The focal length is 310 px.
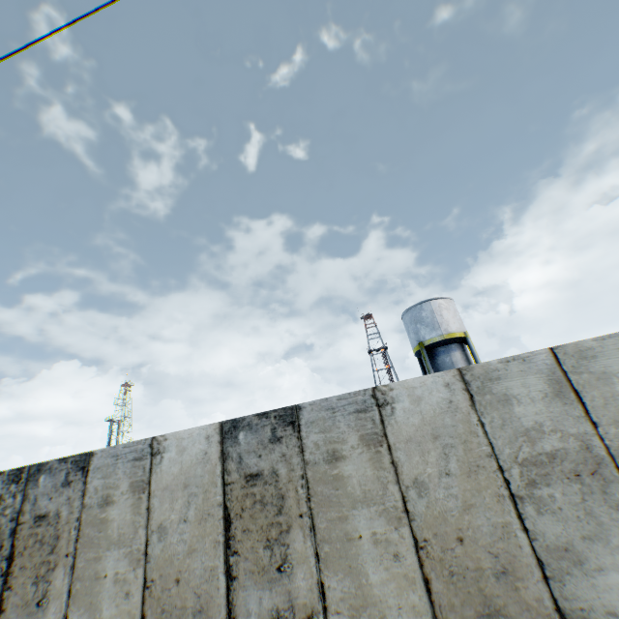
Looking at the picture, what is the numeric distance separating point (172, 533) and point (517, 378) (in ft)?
17.2

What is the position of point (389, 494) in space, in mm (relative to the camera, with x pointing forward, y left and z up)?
(3951, -1019, -2365)

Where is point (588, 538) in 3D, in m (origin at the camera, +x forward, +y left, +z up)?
(3.34, -3.01, -2.47)

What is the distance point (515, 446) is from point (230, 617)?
4.11 m

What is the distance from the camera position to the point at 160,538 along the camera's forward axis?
14.5 feet

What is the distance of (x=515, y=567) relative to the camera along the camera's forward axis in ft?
11.1

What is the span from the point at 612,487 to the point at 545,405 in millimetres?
986

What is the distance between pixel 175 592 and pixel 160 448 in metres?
1.86

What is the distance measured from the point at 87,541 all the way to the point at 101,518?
0.32 metres

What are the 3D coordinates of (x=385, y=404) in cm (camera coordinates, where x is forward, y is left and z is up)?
(441, -108, -136)

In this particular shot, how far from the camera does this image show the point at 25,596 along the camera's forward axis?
455 cm

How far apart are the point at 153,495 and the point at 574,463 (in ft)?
18.6

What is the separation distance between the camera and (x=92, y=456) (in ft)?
17.2

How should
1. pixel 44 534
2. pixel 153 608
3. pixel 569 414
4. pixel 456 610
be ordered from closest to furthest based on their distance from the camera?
pixel 456 610 → pixel 569 414 → pixel 153 608 → pixel 44 534

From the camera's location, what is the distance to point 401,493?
12.9ft

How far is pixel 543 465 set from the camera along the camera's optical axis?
3.69 m

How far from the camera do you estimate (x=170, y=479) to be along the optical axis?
187 inches

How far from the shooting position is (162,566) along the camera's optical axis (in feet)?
14.0

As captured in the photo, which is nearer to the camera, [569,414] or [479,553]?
[479,553]

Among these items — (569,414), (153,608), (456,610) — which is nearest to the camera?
(456,610)

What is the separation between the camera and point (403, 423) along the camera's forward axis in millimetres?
4254

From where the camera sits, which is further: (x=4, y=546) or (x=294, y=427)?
(x=4, y=546)

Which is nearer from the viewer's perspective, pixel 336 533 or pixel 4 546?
pixel 336 533
